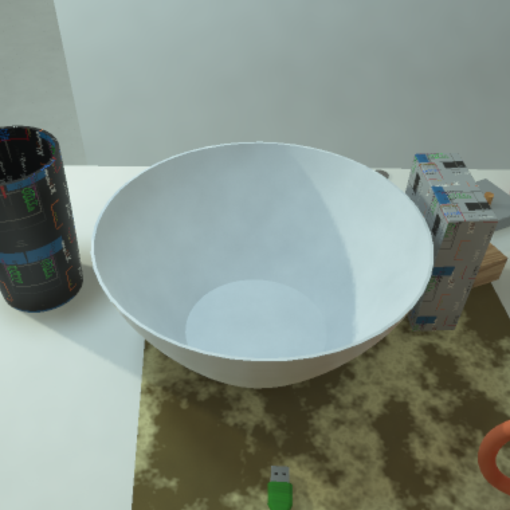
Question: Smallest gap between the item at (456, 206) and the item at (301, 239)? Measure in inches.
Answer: 0.4 inches

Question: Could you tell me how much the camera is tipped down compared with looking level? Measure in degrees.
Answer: 41°

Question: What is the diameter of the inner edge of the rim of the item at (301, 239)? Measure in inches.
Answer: 9.1 inches

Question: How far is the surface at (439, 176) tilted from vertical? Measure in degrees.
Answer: 90°

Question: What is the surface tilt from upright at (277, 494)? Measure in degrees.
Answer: 87°

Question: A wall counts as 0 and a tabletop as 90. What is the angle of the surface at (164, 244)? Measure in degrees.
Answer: 31°

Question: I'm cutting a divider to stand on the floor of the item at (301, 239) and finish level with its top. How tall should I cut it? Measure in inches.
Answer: 4.1 inches

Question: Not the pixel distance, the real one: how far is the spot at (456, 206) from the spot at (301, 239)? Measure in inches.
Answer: 5.4 inches

